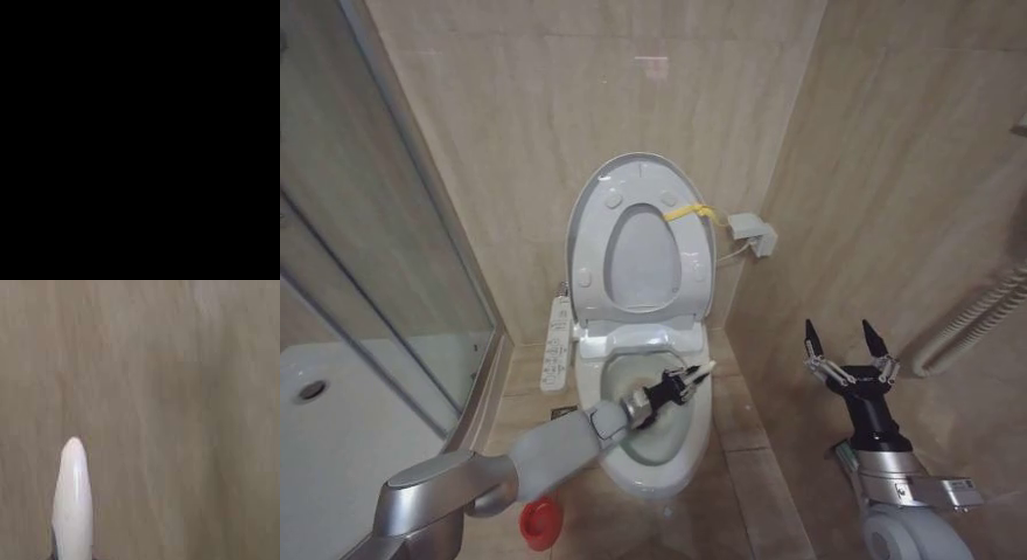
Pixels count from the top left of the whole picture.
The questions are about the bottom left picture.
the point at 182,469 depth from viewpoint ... 46 cm
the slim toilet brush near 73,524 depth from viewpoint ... 18 cm
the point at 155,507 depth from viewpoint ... 47 cm
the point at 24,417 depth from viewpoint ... 49 cm
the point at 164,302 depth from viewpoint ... 46 cm
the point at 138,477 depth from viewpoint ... 47 cm
